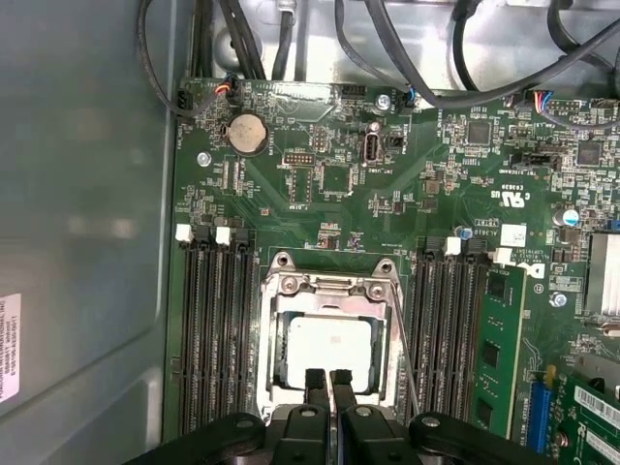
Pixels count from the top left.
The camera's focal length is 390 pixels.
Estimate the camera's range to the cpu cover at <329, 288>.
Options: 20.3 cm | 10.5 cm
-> 20.3 cm
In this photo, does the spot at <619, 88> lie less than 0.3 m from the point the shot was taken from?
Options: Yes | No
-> Yes
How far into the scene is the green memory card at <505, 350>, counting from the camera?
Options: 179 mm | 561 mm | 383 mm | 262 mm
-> 179 mm
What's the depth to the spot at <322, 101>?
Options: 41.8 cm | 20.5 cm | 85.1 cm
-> 20.5 cm
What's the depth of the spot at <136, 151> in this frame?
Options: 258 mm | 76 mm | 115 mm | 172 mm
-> 172 mm
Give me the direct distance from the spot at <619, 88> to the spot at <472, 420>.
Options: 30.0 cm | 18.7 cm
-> 18.7 cm
